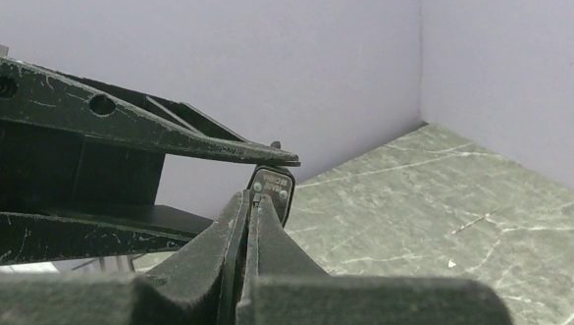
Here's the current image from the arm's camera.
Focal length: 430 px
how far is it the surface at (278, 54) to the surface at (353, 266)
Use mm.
About 388 mm apart.
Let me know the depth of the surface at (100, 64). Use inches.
Estimated at 24.8 in.
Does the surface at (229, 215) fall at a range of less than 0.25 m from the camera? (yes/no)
Yes.
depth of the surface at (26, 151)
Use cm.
The surface at (26, 151) sits about 15.8 cm away.
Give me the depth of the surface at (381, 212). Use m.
Close to 0.766 m.
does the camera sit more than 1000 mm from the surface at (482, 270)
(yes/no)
No.
